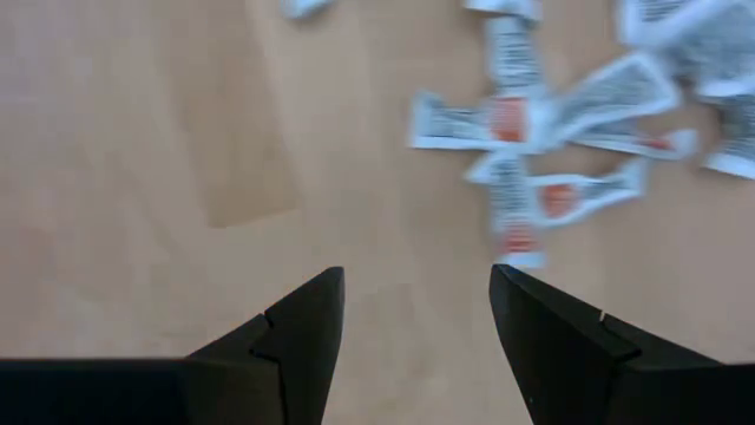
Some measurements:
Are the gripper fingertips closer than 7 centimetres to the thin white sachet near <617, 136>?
No
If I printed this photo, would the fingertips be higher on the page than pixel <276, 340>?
Yes
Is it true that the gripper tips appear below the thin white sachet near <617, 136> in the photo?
Yes
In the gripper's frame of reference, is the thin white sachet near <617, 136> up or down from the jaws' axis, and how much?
Up: 2.6 centimetres
